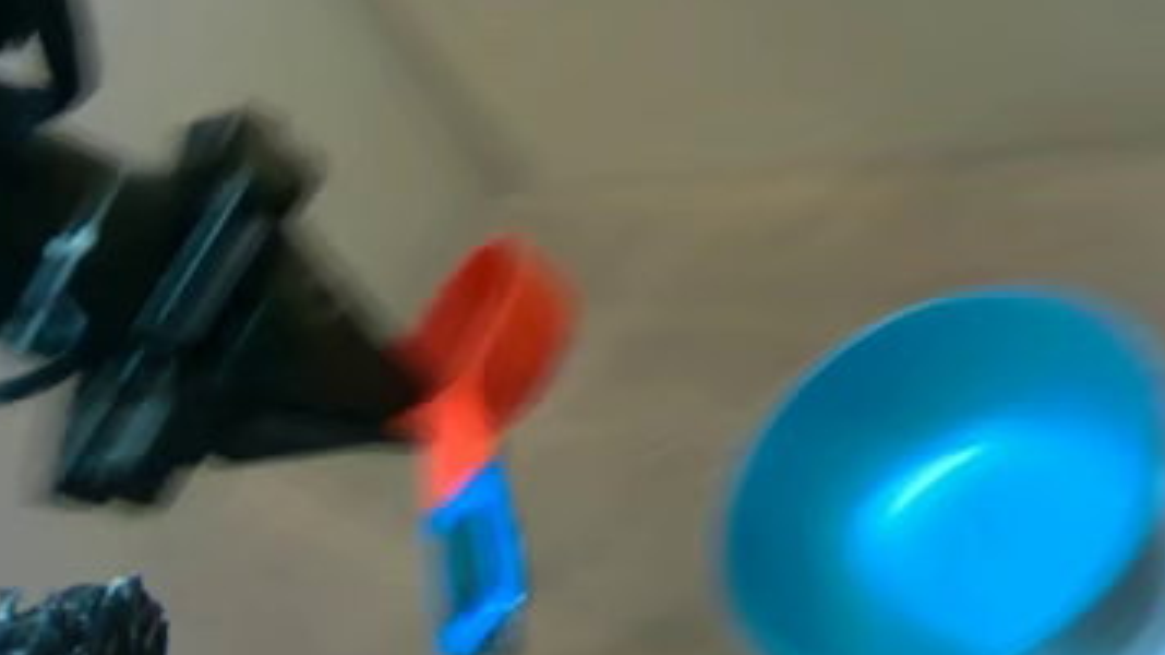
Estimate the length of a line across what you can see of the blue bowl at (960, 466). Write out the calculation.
Physical size ≈ 16.9 cm
Edges: (739, 615), (1162, 360)
Size in the image = √((1162 - 739)² + (615 - 360)²) = 494 px
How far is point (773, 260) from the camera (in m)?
0.735
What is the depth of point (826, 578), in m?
0.424
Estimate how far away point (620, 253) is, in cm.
87.4
